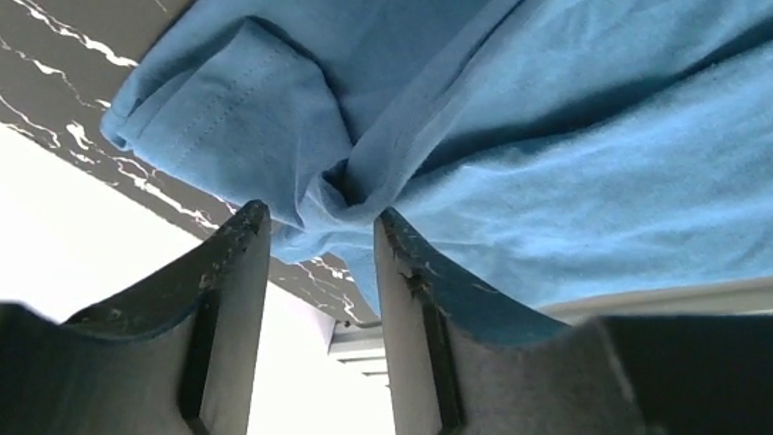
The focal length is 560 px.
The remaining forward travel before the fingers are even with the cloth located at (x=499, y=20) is 4 cm.
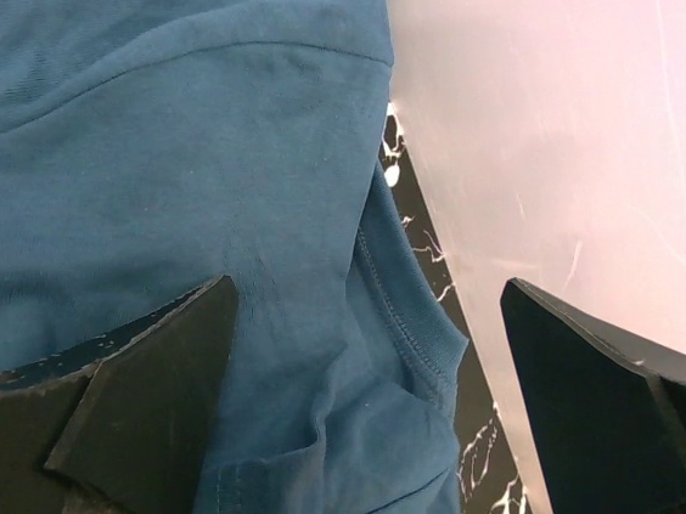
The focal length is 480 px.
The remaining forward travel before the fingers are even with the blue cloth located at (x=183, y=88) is 3 cm.
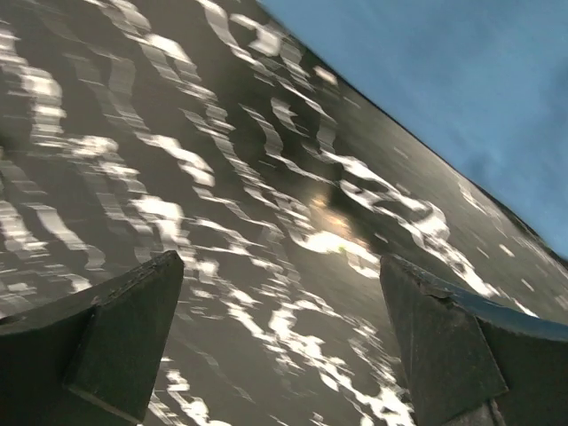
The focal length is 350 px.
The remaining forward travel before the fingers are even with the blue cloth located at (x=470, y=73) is 13 cm.
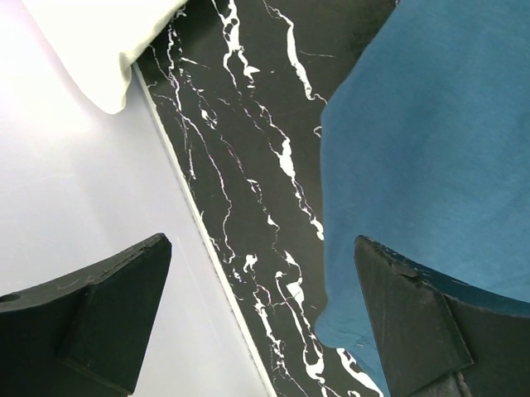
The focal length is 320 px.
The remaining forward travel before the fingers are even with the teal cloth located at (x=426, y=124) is 6 cm.
